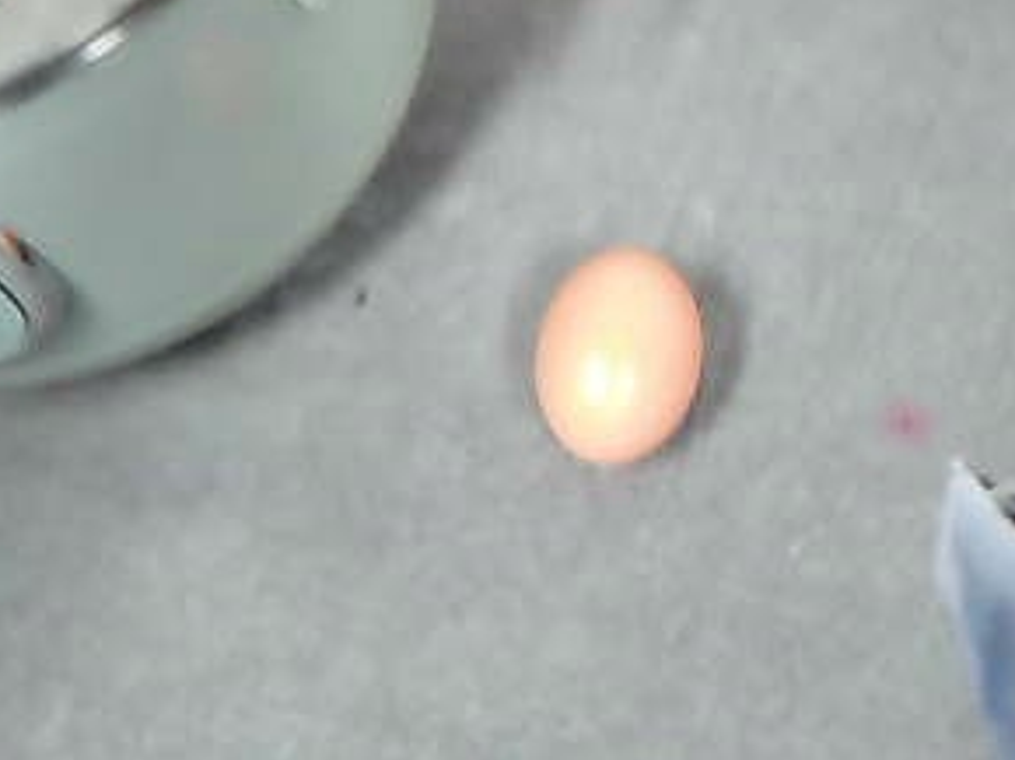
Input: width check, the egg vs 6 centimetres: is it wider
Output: No
